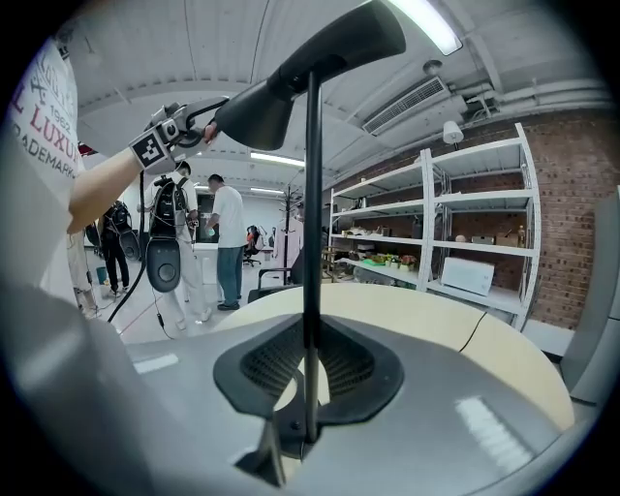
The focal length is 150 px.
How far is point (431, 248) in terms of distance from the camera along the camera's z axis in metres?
1.15

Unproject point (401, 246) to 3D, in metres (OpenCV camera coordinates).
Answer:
(1.379, 0.024, 2.075)

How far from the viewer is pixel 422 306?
49.7 centimetres

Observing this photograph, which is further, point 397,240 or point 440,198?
point 397,240

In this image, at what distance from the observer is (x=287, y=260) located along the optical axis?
7.398ft

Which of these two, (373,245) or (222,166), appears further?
(222,166)

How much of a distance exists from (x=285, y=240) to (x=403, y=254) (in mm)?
1839

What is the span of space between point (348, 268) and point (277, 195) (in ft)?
12.40

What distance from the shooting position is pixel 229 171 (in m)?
3.90

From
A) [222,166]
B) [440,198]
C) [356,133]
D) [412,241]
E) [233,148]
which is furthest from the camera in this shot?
[222,166]

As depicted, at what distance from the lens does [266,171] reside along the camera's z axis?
4.08 meters

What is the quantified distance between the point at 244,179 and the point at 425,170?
5.09 metres

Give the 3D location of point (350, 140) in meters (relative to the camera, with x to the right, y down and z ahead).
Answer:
(0.714, -2.002, 2.416)

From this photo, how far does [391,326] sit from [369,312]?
108 mm

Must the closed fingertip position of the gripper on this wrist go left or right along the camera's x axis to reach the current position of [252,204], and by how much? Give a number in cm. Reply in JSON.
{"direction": "left", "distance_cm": 213.9}

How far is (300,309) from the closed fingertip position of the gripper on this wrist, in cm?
43.6

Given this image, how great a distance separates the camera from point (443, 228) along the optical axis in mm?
1408

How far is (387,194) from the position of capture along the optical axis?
2330 mm

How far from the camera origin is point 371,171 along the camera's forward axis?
2.71 meters

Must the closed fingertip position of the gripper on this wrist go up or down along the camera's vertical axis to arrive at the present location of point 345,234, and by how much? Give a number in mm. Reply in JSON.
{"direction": "up", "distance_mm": 231}

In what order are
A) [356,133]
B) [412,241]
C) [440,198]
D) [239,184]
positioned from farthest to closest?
[239,184] → [356,133] → [412,241] → [440,198]

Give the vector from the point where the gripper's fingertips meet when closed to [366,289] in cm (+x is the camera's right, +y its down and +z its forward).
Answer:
(28.7, 17.8, 61.4)

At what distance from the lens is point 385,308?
51.2 cm

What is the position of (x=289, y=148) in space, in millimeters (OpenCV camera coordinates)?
(-511, -2070, 2785)

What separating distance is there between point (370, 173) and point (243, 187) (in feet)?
13.53

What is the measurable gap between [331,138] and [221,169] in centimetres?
333.9

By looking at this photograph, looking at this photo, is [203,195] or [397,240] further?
[203,195]
